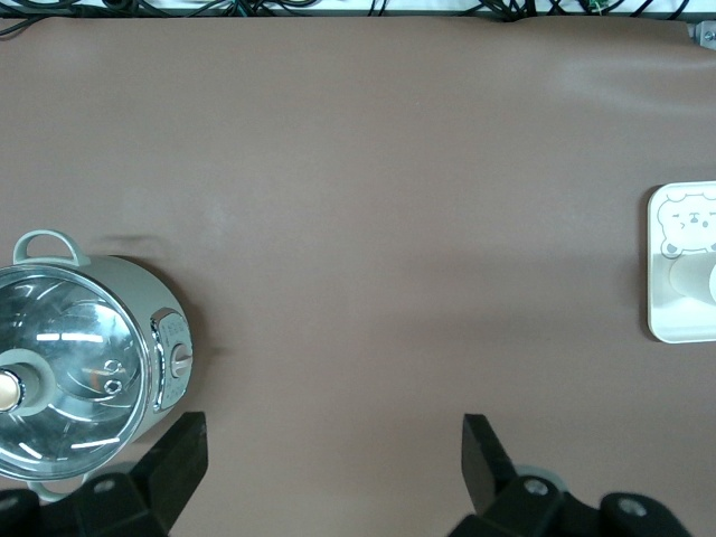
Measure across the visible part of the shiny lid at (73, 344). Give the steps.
Actual size ≈ 23.0 cm
Edges: (73, 272), (73, 474)
Size in pixels = 474 − 272 = 202 px
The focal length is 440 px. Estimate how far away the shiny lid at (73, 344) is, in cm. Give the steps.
Distance from the camera = focal length × actual size ÷ size in pixels = 440 × 23.0 ÷ 202 = 50.1 cm
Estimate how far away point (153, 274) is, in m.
0.596
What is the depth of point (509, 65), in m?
0.581
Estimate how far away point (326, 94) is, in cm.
58.1
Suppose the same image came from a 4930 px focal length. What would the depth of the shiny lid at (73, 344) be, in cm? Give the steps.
Distance from the camera = focal length × actual size ÷ size in pixels = 4930 × 23.0 ÷ 202 = 561.3 cm
